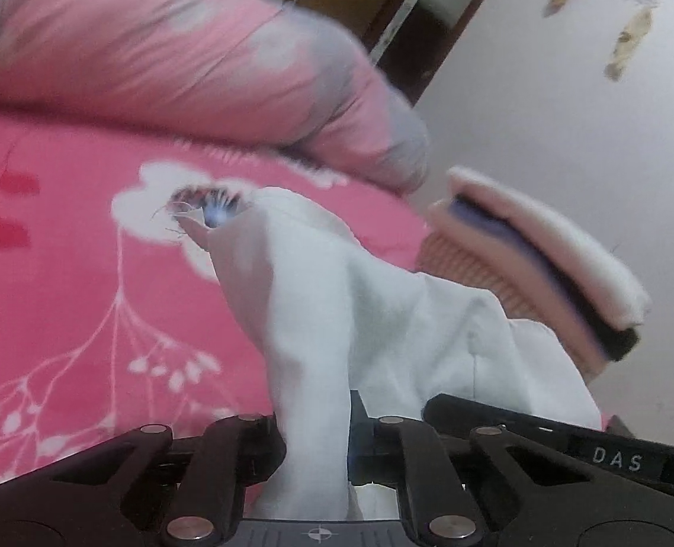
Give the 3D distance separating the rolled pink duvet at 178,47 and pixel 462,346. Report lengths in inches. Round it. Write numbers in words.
twenty inches
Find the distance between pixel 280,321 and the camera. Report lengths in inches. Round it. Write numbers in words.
five inches
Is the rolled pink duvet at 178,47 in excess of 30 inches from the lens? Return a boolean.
false
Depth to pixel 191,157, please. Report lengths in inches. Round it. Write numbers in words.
twenty-three inches
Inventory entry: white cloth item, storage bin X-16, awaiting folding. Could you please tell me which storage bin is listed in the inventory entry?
Bin X-16
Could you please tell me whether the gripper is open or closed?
The gripper is closed on a piece of white fabric.
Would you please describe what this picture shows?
A black gripper holds a white cloth in front of a pink flowered bed cover, with a rolled-up duvet and a stack of folded fabrics in the background.
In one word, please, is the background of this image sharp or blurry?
Blurry
